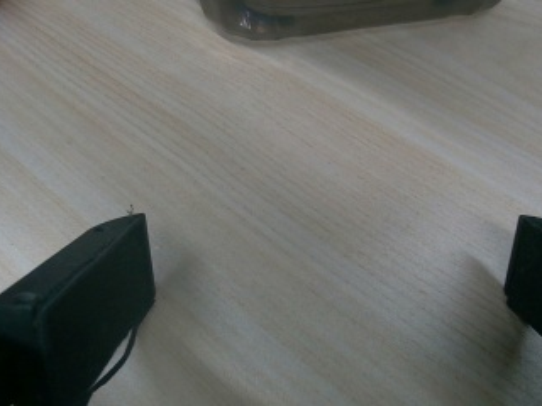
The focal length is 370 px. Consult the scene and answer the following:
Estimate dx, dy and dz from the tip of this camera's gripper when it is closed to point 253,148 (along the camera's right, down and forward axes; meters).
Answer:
(-0.022, -0.024, 0.008)

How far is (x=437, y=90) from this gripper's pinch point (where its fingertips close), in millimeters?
64

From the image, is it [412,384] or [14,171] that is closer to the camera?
[412,384]

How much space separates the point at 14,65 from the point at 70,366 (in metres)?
0.129

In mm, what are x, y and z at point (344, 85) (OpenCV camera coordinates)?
(26, -42, 129)

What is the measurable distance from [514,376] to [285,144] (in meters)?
0.088

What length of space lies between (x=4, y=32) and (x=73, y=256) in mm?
132

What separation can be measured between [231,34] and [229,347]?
113mm

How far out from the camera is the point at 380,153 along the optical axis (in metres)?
0.115

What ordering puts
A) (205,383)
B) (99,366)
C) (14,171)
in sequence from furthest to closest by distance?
(14,171), (205,383), (99,366)

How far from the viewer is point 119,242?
0.073 m

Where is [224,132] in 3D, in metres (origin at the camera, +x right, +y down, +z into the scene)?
(-0.015, -0.023, 0.122)

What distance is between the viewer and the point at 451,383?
3.35 inches

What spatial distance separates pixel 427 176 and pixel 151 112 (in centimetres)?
9.3

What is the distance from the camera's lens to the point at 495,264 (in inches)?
3.82

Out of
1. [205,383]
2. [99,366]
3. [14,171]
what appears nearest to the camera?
[99,366]

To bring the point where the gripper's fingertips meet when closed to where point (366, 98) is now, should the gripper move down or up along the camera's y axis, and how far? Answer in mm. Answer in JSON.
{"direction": "up", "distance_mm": 43}

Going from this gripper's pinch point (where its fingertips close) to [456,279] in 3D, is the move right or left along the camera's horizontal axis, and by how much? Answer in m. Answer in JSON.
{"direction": "right", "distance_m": 0.034}

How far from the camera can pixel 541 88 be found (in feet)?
0.406

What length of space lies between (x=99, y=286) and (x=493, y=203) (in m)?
0.105

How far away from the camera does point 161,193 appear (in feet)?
0.372

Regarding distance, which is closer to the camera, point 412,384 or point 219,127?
point 412,384

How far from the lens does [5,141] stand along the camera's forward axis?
0.413ft

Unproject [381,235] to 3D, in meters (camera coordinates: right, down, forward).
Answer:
(0.032, 0.009, 0.103)

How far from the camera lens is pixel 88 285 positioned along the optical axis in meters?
0.064

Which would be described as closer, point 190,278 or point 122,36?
point 190,278

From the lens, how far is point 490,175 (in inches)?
4.31
